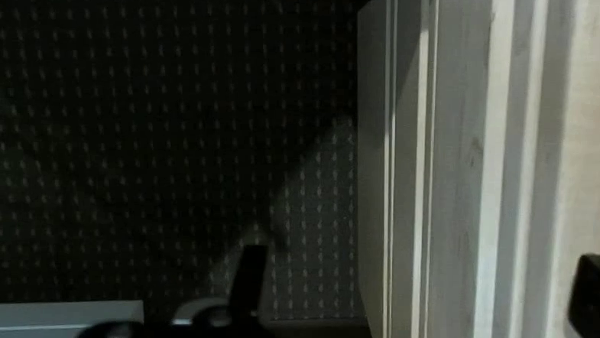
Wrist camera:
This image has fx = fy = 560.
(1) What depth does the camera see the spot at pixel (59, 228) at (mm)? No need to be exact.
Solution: 910 millimetres
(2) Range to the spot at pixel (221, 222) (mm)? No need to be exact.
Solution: 902 millimetres
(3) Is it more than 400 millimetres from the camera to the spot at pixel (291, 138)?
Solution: yes
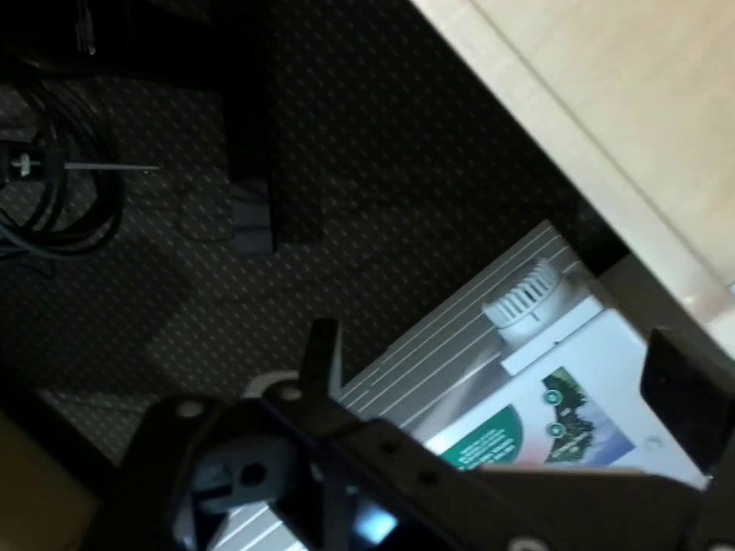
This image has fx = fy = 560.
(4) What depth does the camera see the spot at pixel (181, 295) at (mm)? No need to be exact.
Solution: 1156 millimetres
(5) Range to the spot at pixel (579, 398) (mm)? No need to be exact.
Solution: 392 millimetres
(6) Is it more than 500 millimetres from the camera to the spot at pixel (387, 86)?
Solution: yes
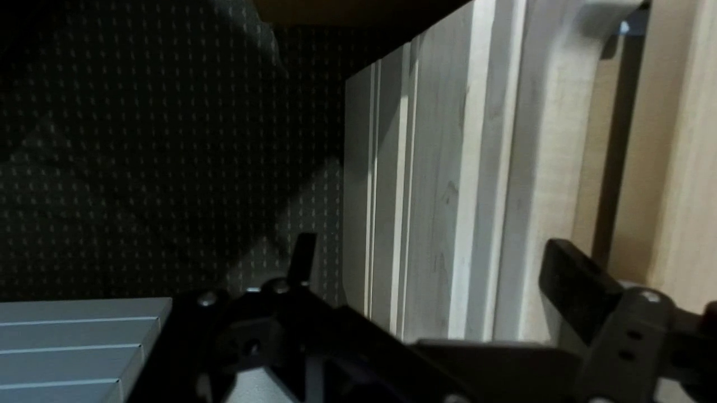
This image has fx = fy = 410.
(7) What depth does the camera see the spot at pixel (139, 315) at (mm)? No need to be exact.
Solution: 631 millimetres
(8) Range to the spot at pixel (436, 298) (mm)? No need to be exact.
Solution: 268 millimetres
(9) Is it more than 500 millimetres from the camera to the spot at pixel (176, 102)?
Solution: yes
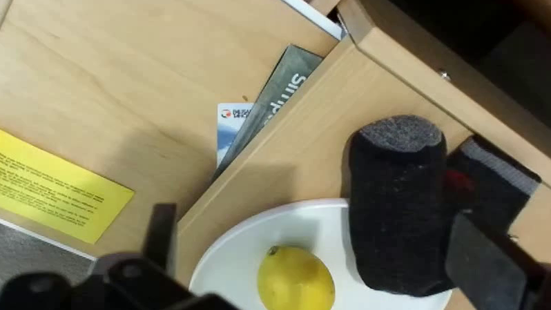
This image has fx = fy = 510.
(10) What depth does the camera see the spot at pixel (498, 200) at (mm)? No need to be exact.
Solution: 450 millimetres
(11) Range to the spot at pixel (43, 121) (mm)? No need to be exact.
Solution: 428 millimetres
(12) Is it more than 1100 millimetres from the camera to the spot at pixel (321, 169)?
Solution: no
